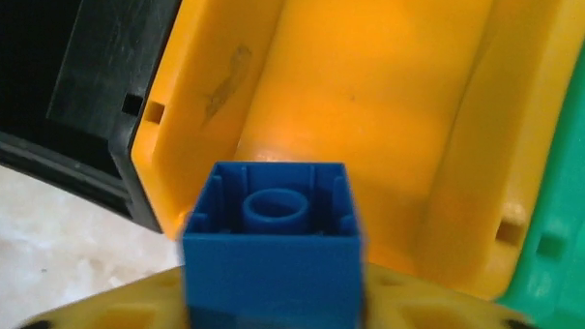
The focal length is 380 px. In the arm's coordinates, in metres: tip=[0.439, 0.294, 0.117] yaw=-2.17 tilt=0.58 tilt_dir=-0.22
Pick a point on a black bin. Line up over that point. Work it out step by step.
Black bin: at (92, 66)
Where the gripper would land: (278, 281)
Gap right in the picture ≈ -0.133 m
Gap up in the picture ≈ 0.088 m
Picture right, in the arm's axes = (cos(yaw), sin(yaw)) = (cos(-2.17), sin(-2.17)) = (-0.564, -0.826)
Picture up, in the arm's axes = (-sin(yaw), cos(yaw)) = (0.826, -0.564)
Move = gap right × picture right + gap up × picture up = -0.133 × (-0.564, -0.826) + 0.088 × (0.826, -0.564) = (0.148, 0.060) m
Target = tip + move = (0.439, 0.294) + (0.148, 0.060) = (0.587, 0.354) m
Length of the move = √(0.148² + 0.060²) = 0.160 m
Lined up already (within 0.02 m)? 0.160 ≥ 0.02, so no
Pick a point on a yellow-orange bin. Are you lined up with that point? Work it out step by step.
Yellow-orange bin: at (392, 84)
Where the gripper would land: (278, 281)
Gap right in the picture ≈ 0.036 m
Gap up in the picture ≈ 0.068 m
Picture right, in the arm's axes = (cos(yaw), sin(yaw)) = (cos(-2.17), sin(-2.17)) = (-0.564, -0.826)
Picture up, in the arm's axes = (-sin(yaw), cos(yaw)) = (0.826, -0.564)
Move = gap right × picture right + gap up × picture up = 0.036 × (-0.564, -0.826) + 0.068 × (0.826, -0.564) = (0.036, -0.068) m
Target = tip + move = (0.439, 0.294) + (0.036, -0.068) = (0.475, 0.226) m
Length of the move = √(0.036² + (-0.068)²) = 0.077 m
Lined up (within 0.02 m)? 0.077 ≥ 0.02, so no
